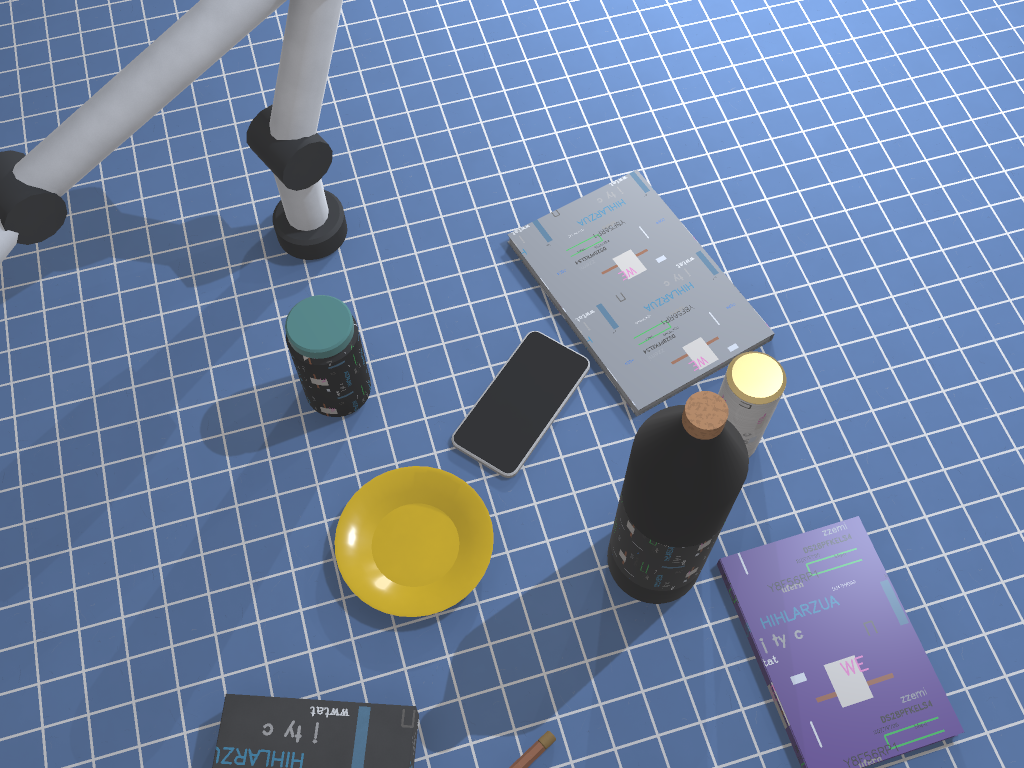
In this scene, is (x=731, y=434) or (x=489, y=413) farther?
(x=489, y=413)

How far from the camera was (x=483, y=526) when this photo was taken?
1.021 metres

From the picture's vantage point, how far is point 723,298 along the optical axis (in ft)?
3.747

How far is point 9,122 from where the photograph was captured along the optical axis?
1272mm

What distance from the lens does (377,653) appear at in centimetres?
98.2

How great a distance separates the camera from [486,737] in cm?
94.8

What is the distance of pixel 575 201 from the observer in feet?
3.940

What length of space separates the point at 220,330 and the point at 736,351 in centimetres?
53.5

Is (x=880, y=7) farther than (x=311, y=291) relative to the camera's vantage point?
Yes

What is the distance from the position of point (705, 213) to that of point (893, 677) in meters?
0.529

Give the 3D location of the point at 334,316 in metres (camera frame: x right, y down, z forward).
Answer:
(-0.162, -0.061, 0.992)

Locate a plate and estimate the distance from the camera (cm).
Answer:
(414, 541), 102.7 cm

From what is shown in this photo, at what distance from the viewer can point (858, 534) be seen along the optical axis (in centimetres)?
101.9

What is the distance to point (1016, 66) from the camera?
4.314 ft

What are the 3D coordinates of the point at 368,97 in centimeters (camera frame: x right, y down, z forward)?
(-17.0, -33.9, 129.0)

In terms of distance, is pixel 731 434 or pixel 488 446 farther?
pixel 488 446

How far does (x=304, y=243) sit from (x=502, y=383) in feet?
0.859

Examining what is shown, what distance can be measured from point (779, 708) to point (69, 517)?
0.681 meters
